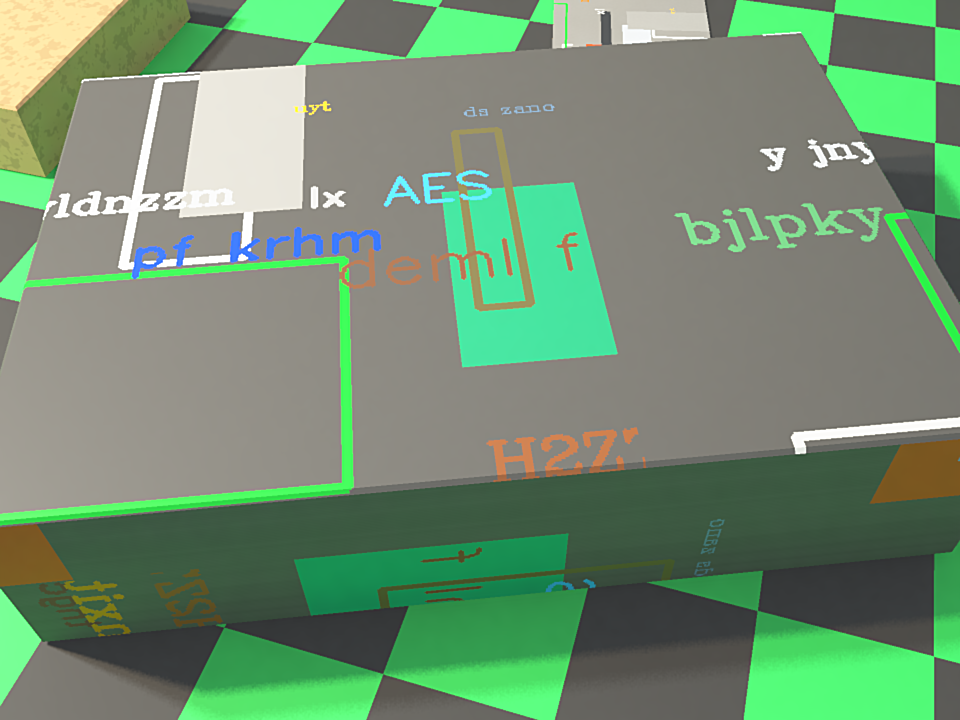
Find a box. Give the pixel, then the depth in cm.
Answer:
(467, 338), 19.1 cm

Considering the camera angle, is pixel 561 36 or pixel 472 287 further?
pixel 561 36

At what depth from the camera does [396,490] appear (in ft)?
0.555

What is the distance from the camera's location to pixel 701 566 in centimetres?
20.1

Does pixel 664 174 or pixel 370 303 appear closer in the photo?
pixel 370 303

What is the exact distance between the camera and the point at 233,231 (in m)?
0.212

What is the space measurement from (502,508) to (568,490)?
0.012 metres

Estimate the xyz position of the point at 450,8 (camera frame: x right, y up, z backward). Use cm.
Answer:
(-1.1, 12.7, -35.5)

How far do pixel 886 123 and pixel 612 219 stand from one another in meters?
0.143

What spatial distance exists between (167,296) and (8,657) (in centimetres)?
7.8

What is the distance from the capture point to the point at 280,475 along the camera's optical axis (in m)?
0.171

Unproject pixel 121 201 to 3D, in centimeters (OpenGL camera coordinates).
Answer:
(-8.0, 3.5, -21.9)

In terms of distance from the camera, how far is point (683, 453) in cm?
17.3

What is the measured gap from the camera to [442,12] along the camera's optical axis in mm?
353

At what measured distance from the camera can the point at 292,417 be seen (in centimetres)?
17.9

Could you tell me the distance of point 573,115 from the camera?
0.238 m

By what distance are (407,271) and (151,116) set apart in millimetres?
85

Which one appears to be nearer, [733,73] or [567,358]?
[567,358]
